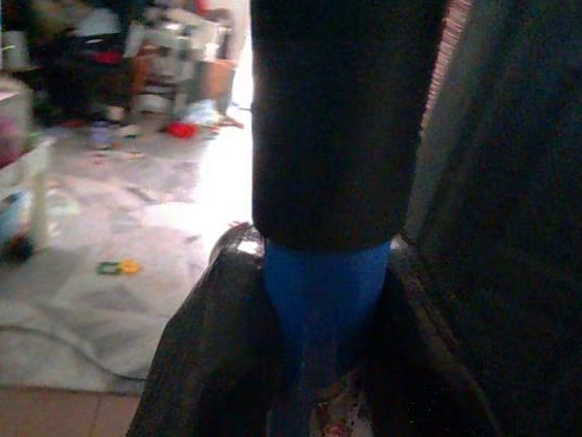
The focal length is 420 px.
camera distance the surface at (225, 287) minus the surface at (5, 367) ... -87.8 cm
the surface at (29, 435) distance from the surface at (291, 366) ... 100.5 cm
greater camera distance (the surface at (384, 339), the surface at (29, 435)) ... the surface at (29, 435)
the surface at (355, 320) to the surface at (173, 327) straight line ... 2.9 cm
